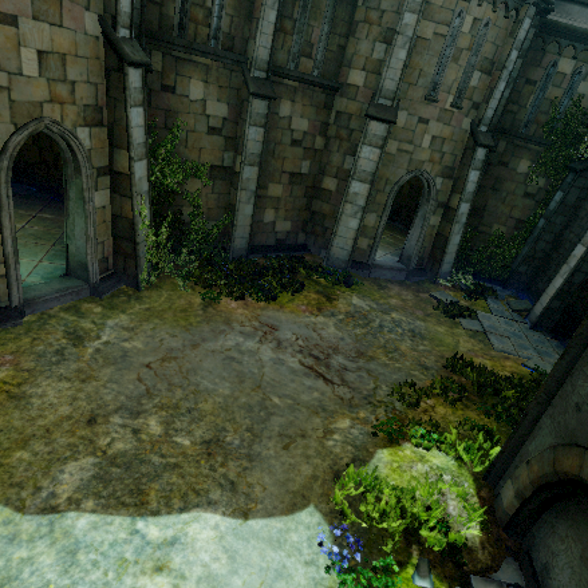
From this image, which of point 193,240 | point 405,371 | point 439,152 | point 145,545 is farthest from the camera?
point 439,152

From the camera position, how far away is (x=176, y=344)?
9577mm

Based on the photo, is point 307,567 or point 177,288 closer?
point 307,567

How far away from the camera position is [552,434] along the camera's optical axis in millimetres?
6258

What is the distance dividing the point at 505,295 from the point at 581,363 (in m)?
12.3

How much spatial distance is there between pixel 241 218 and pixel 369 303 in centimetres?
496

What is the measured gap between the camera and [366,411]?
866 cm

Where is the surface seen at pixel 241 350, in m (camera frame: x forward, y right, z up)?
(9.95, -1.21, -1.32)

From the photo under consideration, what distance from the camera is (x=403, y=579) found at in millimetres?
5782

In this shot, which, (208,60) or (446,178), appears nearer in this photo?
(208,60)

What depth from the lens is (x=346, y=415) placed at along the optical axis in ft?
27.9

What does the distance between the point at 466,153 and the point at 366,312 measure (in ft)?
24.4

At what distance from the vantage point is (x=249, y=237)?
14.5 metres

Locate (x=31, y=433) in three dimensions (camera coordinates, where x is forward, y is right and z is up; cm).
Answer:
(673, -411, -220)

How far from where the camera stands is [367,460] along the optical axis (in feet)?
24.1

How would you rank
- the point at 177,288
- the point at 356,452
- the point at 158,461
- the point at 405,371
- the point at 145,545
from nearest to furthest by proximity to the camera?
the point at 145,545
the point at 158,461
the point at 356,452
the point at 405,371
the point at 177,288

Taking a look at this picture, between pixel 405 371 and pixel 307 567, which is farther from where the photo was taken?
pixel 405 371

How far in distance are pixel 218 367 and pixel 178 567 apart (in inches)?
175

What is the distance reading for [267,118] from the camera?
13.1 m

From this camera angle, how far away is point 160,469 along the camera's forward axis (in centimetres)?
654

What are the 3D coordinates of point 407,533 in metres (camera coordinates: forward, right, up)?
(6.39, 1.74, -3.67)

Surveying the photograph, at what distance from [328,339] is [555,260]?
11.0 metres

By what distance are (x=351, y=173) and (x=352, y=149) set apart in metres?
1.00
